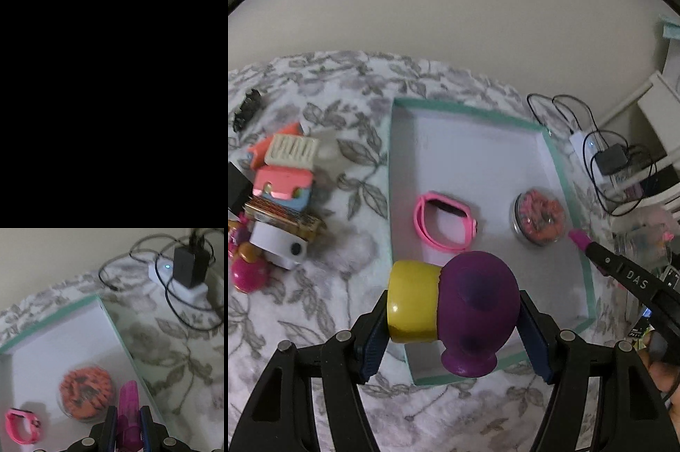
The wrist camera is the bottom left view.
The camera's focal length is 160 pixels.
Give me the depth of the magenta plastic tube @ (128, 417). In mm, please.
Around 107 mm.
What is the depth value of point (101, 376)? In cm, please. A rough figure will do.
18 cm.
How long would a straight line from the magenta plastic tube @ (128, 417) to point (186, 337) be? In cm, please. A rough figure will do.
Roughly 15 cm in a straight line.
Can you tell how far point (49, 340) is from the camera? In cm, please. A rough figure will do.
I'd say 26 cm.
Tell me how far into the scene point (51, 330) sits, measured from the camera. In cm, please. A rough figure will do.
Looks like 27 cm.
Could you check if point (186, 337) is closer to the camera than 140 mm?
no
